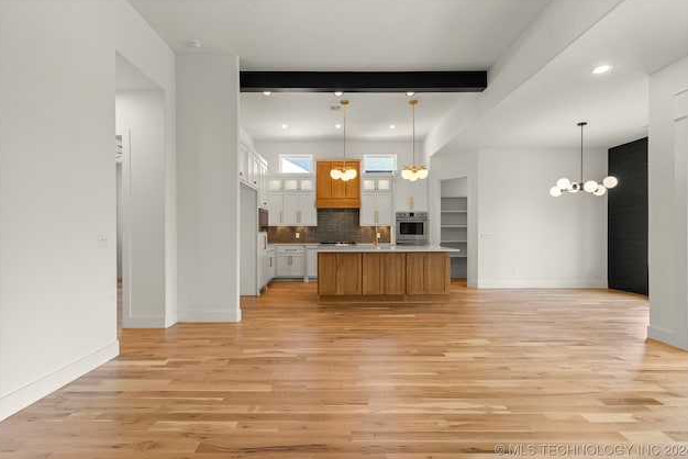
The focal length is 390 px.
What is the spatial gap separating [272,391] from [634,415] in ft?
7.35

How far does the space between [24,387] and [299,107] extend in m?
5.46

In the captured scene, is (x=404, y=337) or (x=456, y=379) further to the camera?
(x=404, y=337)

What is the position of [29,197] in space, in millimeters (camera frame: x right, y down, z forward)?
(-1975, -204, 2421)

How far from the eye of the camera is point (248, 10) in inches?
149

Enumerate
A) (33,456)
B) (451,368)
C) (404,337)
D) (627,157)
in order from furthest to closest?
1. (627,157)
2. (404,337)
3. (451,368)
4. (33,456)

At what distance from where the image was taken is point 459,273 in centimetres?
937

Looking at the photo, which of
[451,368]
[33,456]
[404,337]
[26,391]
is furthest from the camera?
[404,337]

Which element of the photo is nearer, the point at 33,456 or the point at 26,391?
the point at 33,456

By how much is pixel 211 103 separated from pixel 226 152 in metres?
0.63

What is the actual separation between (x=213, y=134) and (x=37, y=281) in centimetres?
275

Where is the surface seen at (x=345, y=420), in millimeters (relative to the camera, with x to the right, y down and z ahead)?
(9, 1101, 2232)

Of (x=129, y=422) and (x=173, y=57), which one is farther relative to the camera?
(x=173, y=57)

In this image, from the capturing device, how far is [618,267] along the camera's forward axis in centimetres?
756

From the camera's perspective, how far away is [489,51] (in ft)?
15.3

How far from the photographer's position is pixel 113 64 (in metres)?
3.44

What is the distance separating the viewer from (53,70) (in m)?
2.65

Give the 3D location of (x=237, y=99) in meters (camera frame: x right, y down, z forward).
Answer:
(-1.33, -1.63, 4.84)

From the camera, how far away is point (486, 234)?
7.83m

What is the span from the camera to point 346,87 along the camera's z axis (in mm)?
5208

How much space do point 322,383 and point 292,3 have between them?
338 cm

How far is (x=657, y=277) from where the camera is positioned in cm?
396

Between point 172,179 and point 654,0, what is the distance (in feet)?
15.6
